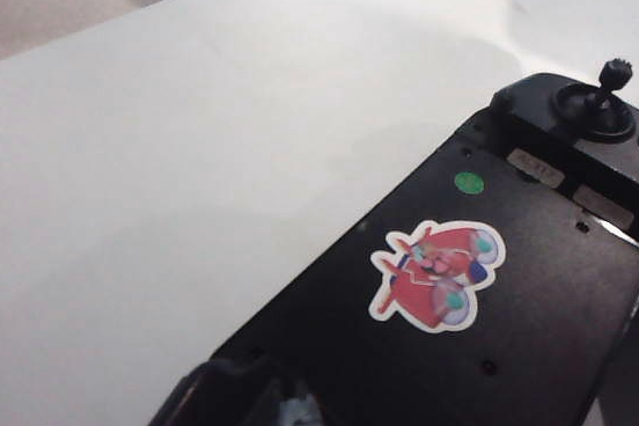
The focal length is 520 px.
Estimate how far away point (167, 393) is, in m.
0.148
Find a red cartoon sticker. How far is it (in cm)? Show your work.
Position in the image: (435, 270)
Opposite edges: (382, 275), (494, 278)
Apparent size = sqrt((494 - 382)**2 + (278 - 275)**2) = 112 px
True size ~ 3.5 cm
Distance = focal length * true size / apparent size = 520 * 3.5 / 112 = 16.2 cm
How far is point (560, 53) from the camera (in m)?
0.289
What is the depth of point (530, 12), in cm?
30.8
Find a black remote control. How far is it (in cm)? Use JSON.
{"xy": [450, 335], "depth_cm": 14.6}
